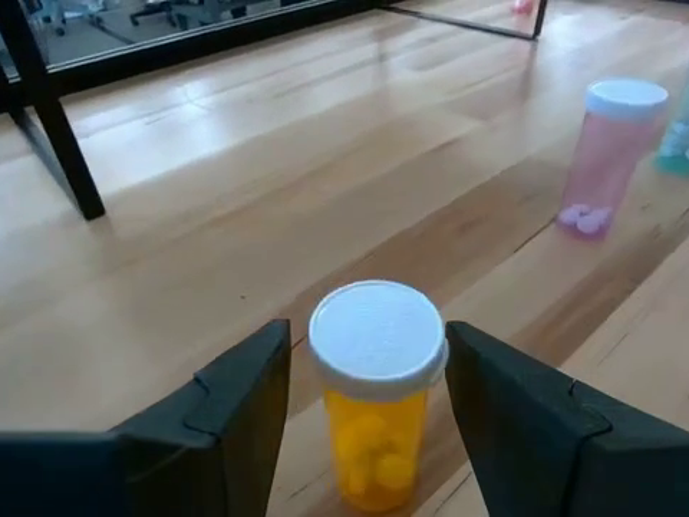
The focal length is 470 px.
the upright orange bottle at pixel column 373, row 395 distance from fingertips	2.9 cm
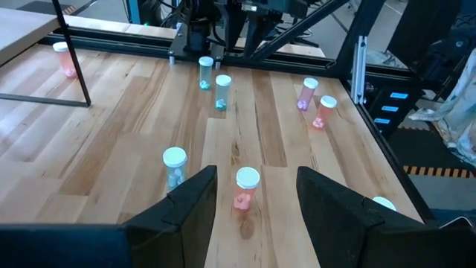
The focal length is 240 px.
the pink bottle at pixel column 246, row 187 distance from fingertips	16.4 cm
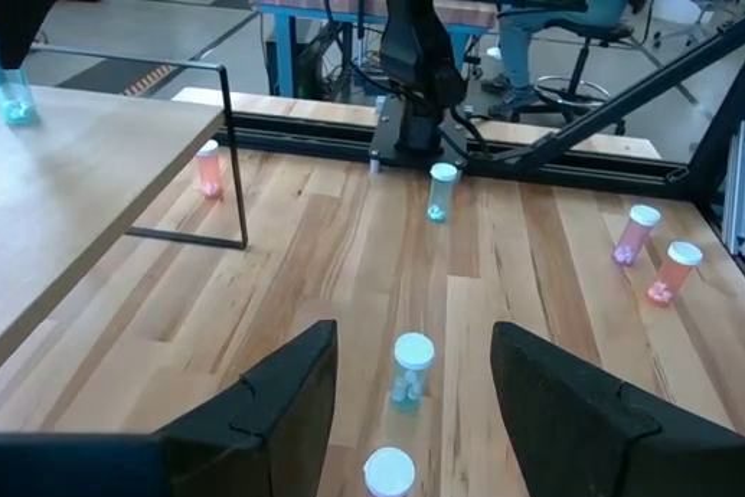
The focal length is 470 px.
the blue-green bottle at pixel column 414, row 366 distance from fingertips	20.2 cm
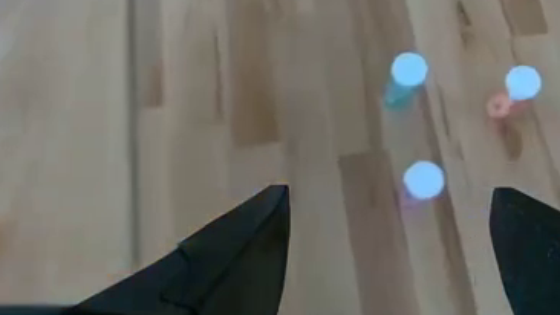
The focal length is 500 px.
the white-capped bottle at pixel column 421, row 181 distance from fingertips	24.0 cm
